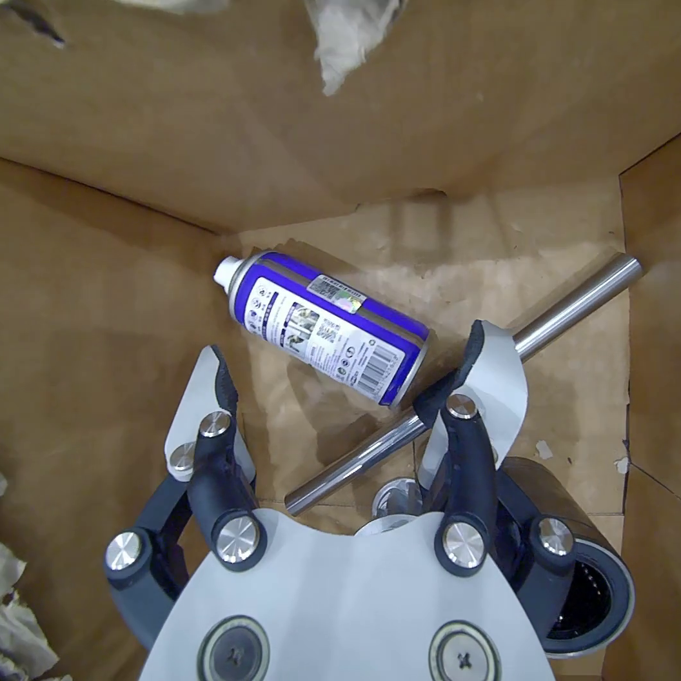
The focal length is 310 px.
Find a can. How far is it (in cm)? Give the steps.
Location: (358, 341)
Endpoints: (297, 357), (338, 280)
Size in pixels = √((338 - 297)² + (357 - 280)²) = 87 px
Physical size ≈ 4.0 cm
Depth = focal length × physical size / size in pixels = 310 × 4.0 / 87 = 14.3 cm
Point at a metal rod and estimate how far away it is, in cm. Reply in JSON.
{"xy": [622, 270], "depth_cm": 13.3}
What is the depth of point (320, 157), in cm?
10.7
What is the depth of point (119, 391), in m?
0.124
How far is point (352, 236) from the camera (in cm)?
17.5
